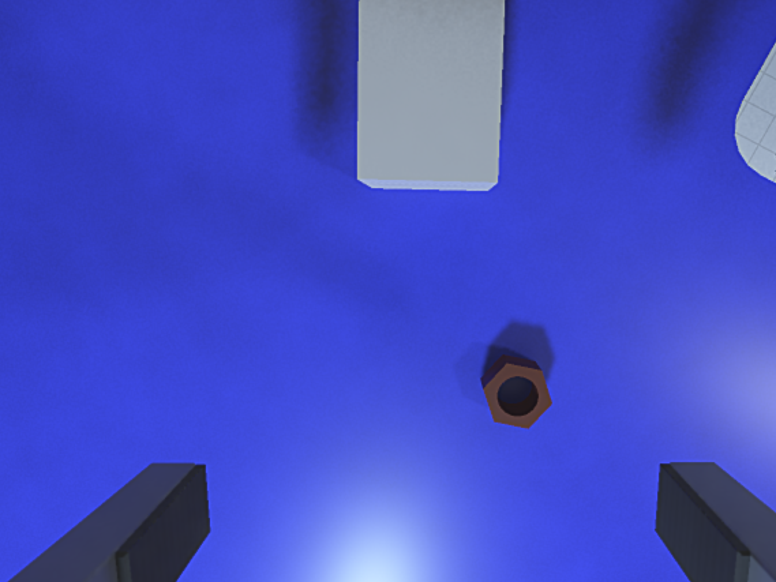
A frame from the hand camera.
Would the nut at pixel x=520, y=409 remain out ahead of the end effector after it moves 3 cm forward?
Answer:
yes
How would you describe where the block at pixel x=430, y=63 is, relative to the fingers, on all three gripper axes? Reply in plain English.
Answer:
The move that takes the tool tip to the block at pixel x=430, y=63, in its own frame, is 0.1 cm left, 8.9 cm up and 4.5 cm forward.
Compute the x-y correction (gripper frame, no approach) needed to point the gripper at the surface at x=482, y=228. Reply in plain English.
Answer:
To center the surface at x=482, y=228 on the tool axis, the gripper moves 1.6 cm right and 4.6 cm up.
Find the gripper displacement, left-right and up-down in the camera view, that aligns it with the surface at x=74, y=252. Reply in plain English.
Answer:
Pointing the fingers straight at the surface at x=74, y=252 calls for a shift of 11.9 cm left and 3.8 cm up.
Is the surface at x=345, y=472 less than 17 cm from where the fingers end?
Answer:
yes
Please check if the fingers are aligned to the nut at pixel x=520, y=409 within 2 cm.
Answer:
no
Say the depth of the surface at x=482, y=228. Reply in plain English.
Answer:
The surface at x=482, y=228 appears at a camera distance of 14.4 cm.
